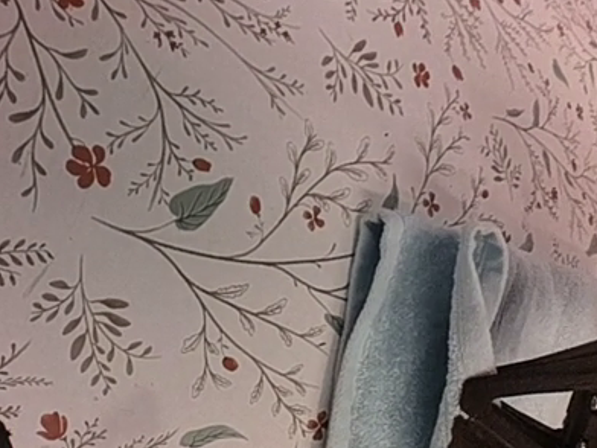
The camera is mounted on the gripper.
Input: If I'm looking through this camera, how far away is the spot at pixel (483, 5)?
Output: About 36.1 cm.
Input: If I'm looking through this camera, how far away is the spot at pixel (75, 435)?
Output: About 18.1 cm.
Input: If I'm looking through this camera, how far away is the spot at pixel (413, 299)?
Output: About 26.2 cm.
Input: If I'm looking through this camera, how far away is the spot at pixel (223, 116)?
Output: About 22.7 cm.
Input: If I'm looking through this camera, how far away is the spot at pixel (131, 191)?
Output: About 20.2 cm.
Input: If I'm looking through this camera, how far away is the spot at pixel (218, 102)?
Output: About 22.6 cm.
